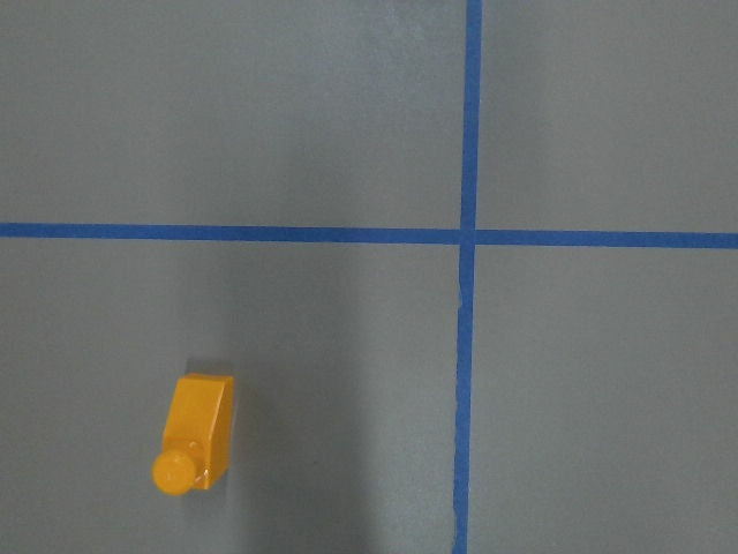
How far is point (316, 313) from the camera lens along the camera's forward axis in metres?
0.354

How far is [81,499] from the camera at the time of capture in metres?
0.365

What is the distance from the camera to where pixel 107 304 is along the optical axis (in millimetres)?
362

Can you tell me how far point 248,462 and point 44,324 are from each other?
0.169 metres

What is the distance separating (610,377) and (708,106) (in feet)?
0.601

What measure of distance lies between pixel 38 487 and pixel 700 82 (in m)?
0.515

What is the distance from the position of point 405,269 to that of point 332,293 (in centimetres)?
5.1

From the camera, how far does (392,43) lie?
34.9cm

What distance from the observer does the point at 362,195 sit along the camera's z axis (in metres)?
0.351

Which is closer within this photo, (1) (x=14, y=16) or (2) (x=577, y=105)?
(2) (x=577, y=105)

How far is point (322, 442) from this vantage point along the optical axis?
0.355 meters

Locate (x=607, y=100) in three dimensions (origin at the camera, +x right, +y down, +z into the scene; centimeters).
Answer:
(15.1, -11.1, 34.1)

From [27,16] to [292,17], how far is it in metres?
0.184

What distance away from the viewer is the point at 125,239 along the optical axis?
361 mm

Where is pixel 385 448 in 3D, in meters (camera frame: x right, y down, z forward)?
(0.010, 0.114, 0.352)

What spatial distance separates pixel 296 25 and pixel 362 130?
0.082 meters

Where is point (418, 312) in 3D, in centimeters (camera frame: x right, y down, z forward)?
(3.1, 2.4, 35.0)

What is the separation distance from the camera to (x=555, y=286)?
1.130 feet

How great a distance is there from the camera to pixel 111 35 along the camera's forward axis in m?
0.360

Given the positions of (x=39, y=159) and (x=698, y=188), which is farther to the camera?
(x=39, y=159)
